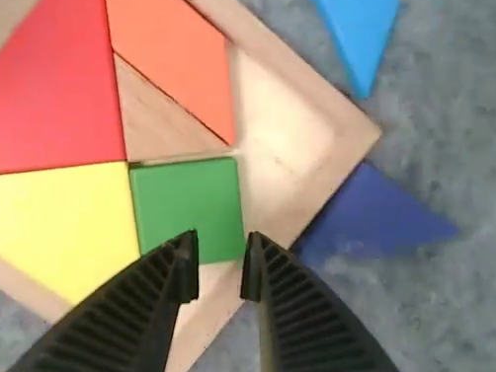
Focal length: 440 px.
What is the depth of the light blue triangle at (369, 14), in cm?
14.3
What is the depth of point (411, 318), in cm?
17.5
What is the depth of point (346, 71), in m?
0.154
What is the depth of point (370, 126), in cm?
15.5
